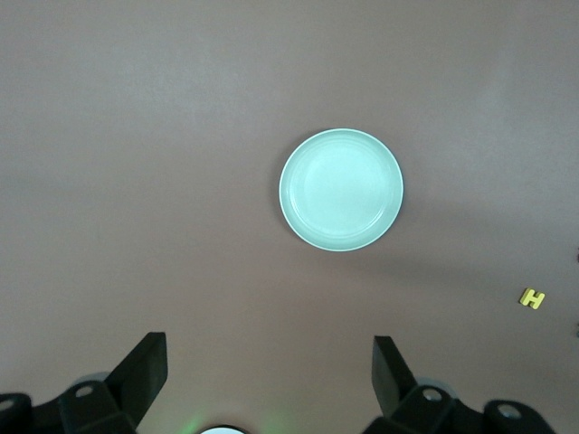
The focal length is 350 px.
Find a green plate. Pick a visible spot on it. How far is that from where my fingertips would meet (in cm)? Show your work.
Where the fingertips would meet: at (270, 353), depth ~ 16.4 cm
Green plate: at (340, 183), depth ~ 58.6 cm
Forward = object depth - fingertip depth = 58.6 - 16.4 = 42.2 cm
Right of the fingertips ~ 9.1 cm
Down from the fingertips ~ -12.5 cm
Distance = sqrt(forward**2 + right**2 + down**2) = sqrt(42.2**2 + 9.1**2 + (-12.5)**2) = 44.9 cm
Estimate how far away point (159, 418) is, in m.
0.697
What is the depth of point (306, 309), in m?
0.641
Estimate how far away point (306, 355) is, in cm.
66.1
